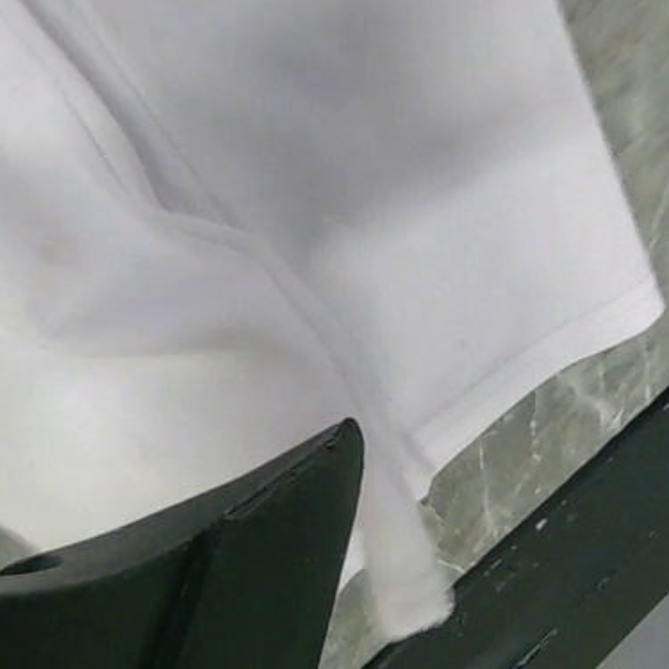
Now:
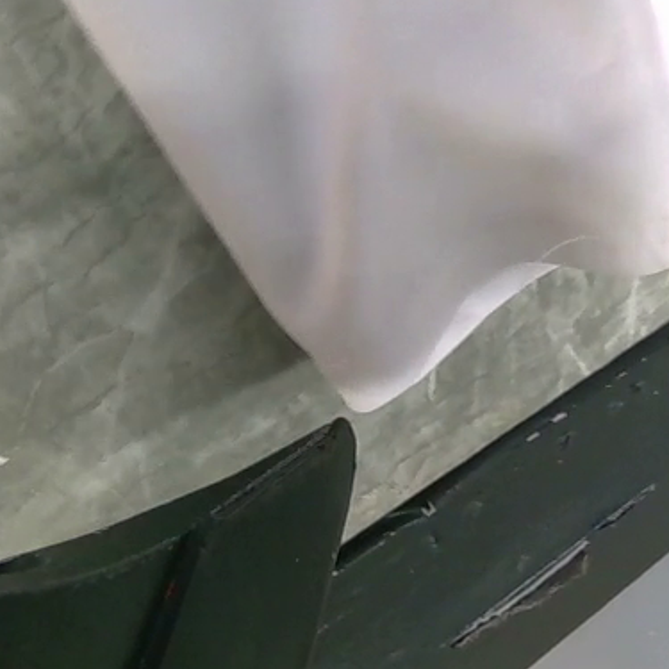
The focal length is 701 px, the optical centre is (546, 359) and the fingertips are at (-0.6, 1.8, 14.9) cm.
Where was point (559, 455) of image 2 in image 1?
[458, 631]
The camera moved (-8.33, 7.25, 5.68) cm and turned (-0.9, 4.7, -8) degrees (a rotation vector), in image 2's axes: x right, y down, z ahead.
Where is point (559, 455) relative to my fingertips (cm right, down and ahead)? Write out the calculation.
In image 1: (458, 631)
Lens distortion: small
Without the rotation = (458, 631) rotated by (0.9, -4.7, 8) degrees = (363, 604)
Shift in x = 363 - 559 = -196 px
Pixels from centre = 363 - 546 = -183 px
Depth = (focal length * move right - pixels from centre * move ahead) / shift = (701 * (-8.33) - (-183) * 5.68) / (-196) = (-5839.33 - (-1039.44)) / (-196) = -4799.89 / (-196) = 24.5 cm
Right of the camera = (x - centre x) * depth / focal length = (559 - 546) * 24.5 / 701 = 0.5 cm
Down from the camera = (y - centre y) * depth / focal length = (455 - 359) * 24.5 / 701 = 3.4 cm
From the fingertips = (right, down, depth) - fingertips = (0.5, 3.4, 24.5) - (-0.6, 1.8, 14.9) = (1.1, 1.6, 9.6) cm
Between the fingers? no
